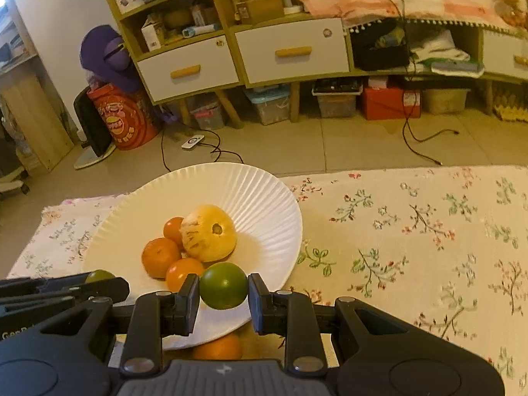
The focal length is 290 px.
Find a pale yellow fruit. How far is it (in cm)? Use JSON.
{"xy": [207, 231], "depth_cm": 24.2}
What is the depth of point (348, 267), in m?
0.221
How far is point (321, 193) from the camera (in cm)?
29.0
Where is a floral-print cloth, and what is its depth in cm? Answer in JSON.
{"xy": [436, 247], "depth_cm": 20.0}
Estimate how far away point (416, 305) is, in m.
0.174
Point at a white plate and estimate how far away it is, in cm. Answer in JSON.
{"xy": [263, 209], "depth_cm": 26.5}
